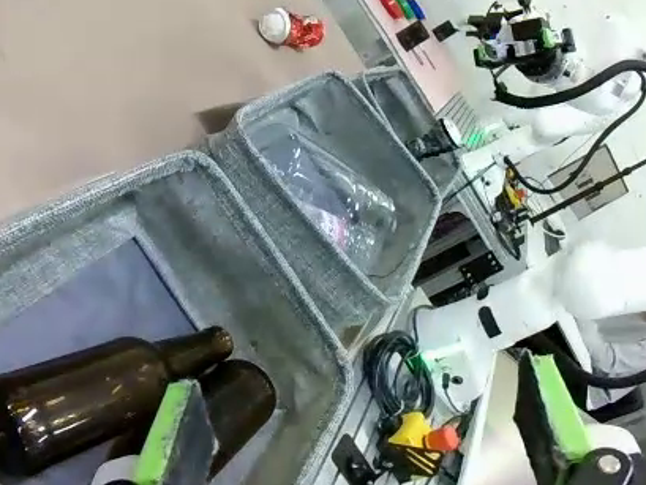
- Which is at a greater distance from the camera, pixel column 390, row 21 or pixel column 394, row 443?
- Pixel column 390, row 21 is more distant.
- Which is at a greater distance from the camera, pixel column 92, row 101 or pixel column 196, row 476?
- Pixel column 92, row 101 is more distant.
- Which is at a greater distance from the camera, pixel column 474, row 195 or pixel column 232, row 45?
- Pixel column 474, row 195 is more distant.
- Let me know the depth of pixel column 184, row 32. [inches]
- 24.4 in or so.
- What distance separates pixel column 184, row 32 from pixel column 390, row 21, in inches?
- Just about 63.5 in.
